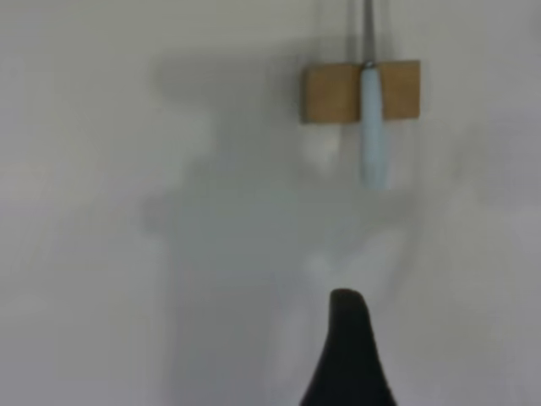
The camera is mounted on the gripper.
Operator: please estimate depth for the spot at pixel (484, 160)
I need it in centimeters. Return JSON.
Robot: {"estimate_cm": 33.1}
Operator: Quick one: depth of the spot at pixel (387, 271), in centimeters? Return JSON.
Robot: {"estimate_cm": 33.8}
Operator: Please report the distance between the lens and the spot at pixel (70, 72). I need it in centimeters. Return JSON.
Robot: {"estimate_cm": 31.4}
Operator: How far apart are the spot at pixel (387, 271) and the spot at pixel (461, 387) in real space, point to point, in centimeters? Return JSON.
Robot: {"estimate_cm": 9.6}
